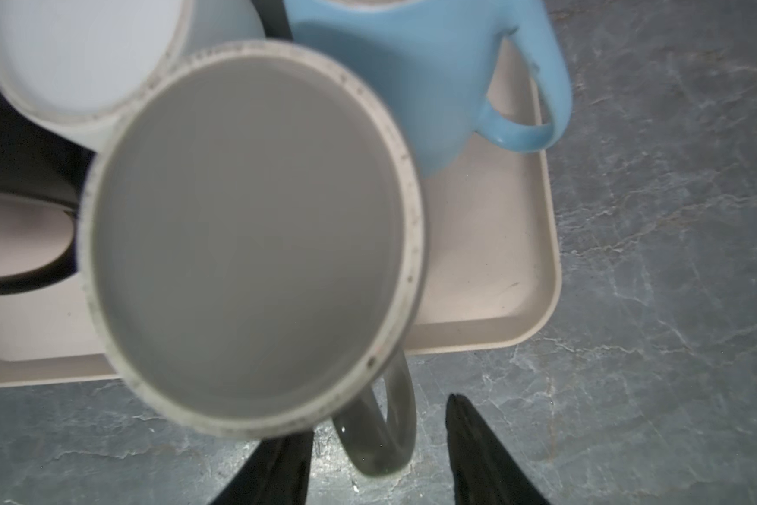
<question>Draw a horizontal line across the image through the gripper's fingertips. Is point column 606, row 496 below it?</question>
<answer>Yes.</answer>
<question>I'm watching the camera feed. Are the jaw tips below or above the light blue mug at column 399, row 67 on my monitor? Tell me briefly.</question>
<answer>In the picture, the jaw tips are below the light blue mug at column 399, row 67.</answer>
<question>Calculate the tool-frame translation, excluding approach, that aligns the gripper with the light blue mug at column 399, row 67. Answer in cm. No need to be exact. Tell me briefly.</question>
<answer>You'd move 1 cm right and 9 cm up.</answer>
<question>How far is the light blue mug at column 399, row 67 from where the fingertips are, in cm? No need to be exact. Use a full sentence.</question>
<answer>From the end effector fingertips to the light blue mug at column 399, row 67 it is 10 cm.</answer>
